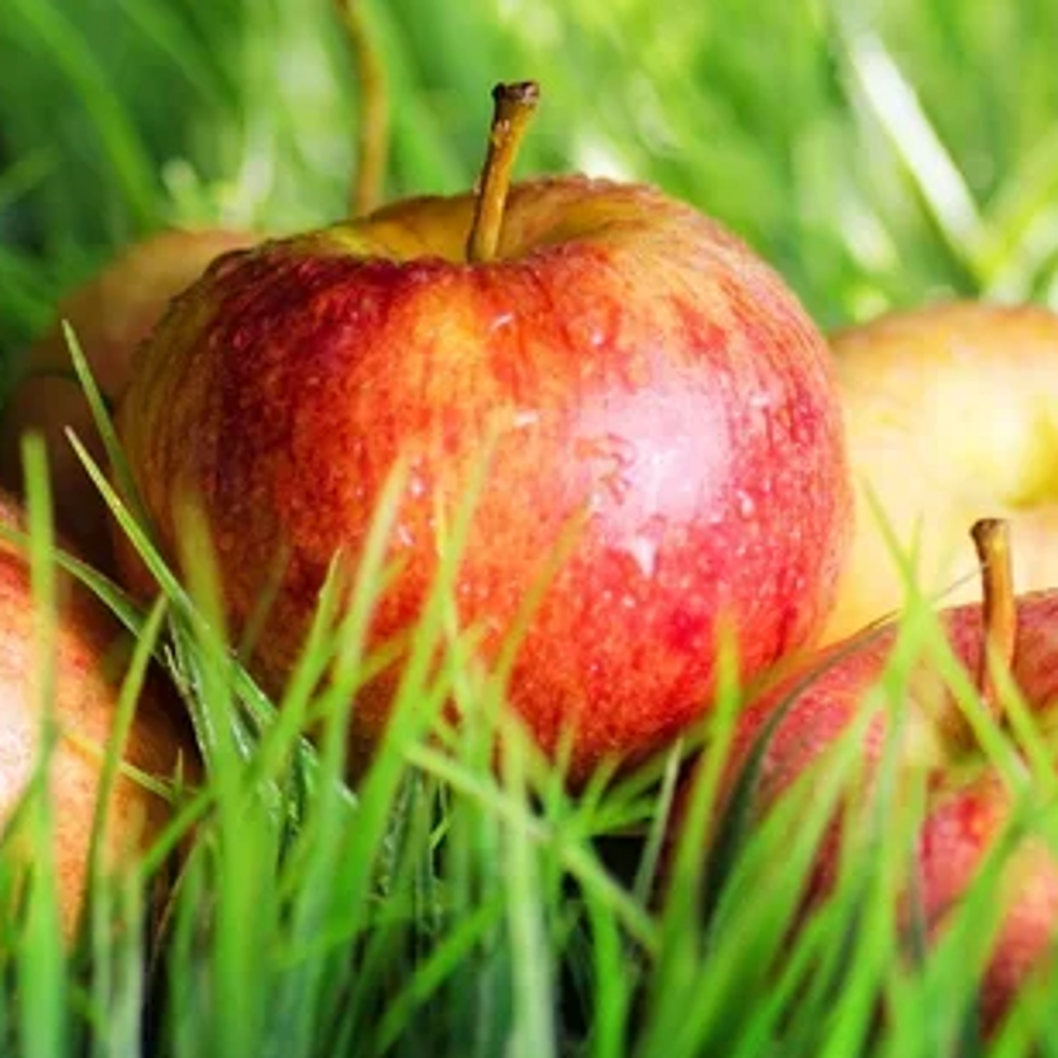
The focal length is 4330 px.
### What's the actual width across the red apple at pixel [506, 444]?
0.074 m

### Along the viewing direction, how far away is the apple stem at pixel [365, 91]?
0.527 m

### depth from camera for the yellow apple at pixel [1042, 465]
0.501 m

